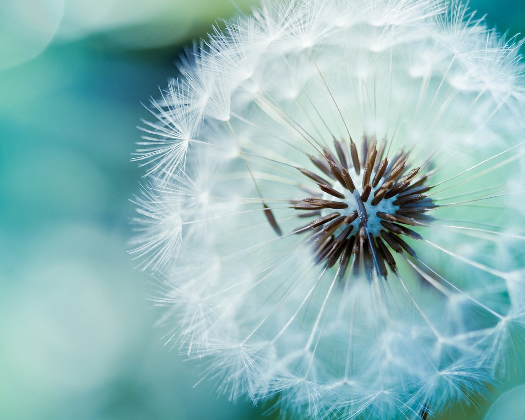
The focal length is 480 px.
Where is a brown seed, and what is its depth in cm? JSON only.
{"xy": [318, 222], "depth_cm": 3.7}
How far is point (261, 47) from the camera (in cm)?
3.8
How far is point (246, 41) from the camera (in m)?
0.038
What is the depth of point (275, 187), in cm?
4.4
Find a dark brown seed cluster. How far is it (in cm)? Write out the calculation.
Position in the image: (373, 192)
Edges: (340, 279), (383, 140)
Size in pixels = sqrt((383 - 340)^2 + (279 - 140)^2) = 145 px
Actual size: about 1.1 cm
Depth = focal length * actual size / size in pixels = 480 * 1.1 / 145 = 3.6 cm
